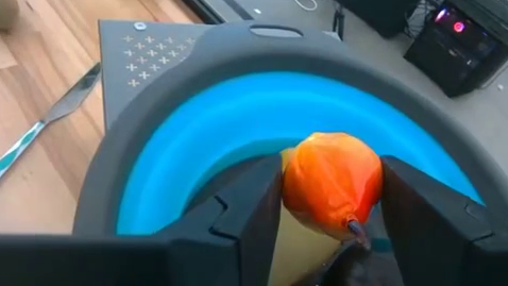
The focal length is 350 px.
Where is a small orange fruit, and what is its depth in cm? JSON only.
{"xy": [331, 173], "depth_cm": 9.5}
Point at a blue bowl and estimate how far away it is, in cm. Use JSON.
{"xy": [185, 143], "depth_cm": 16.9}
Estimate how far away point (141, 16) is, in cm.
51.9
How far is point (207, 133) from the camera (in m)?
0.181
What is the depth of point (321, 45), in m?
0.214
